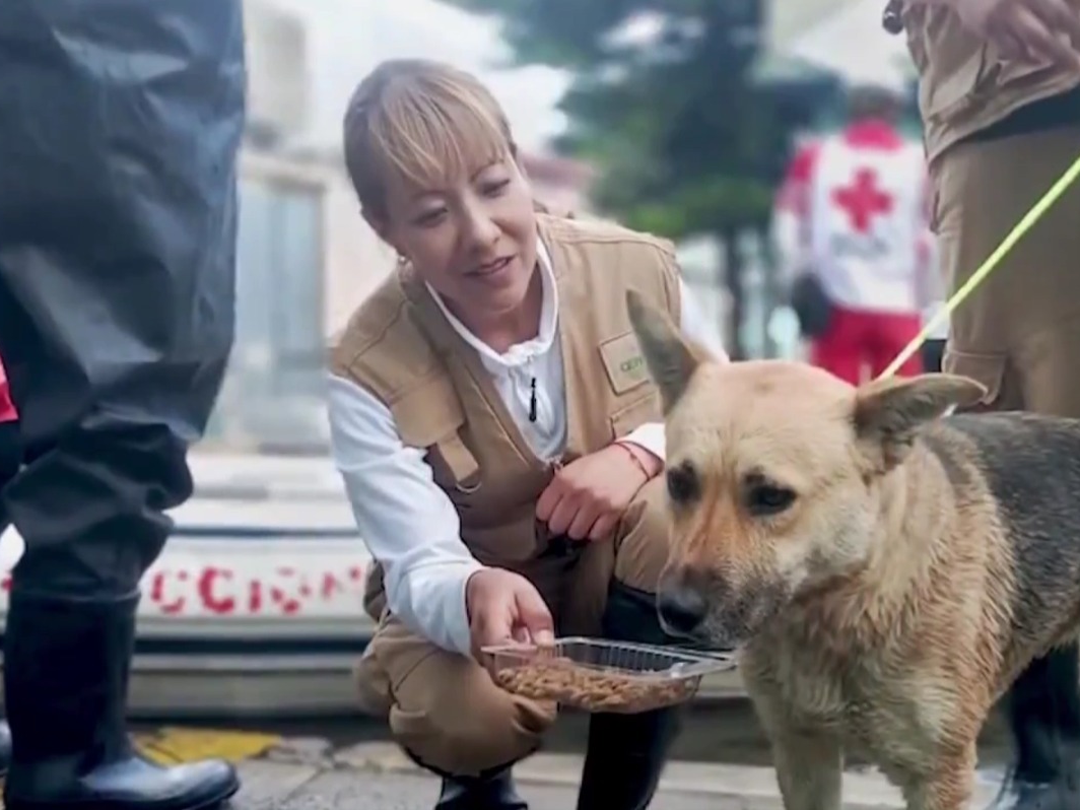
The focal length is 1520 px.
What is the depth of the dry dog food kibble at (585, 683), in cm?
173.2
